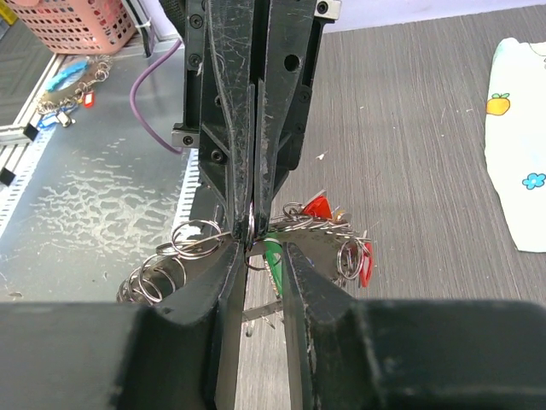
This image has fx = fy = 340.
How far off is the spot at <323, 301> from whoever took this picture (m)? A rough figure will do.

0.08 m

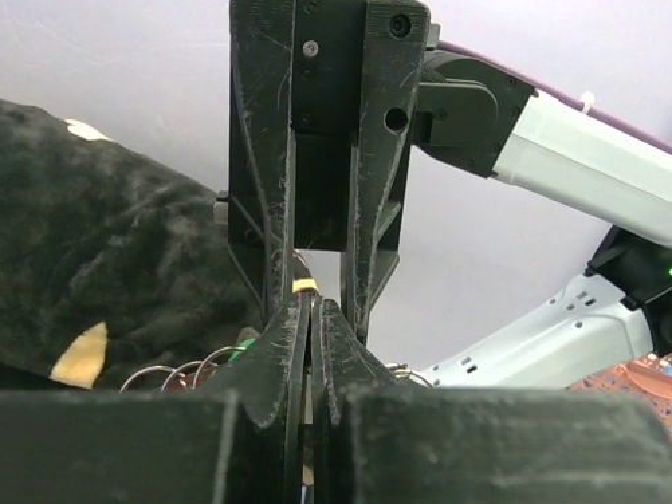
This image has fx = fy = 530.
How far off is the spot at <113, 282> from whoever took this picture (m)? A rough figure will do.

0.40 m

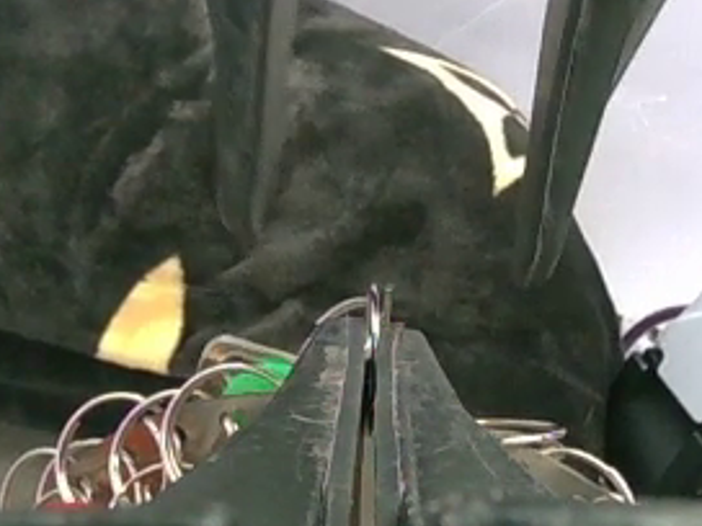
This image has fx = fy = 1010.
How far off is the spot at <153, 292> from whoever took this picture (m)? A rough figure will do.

0.44 m

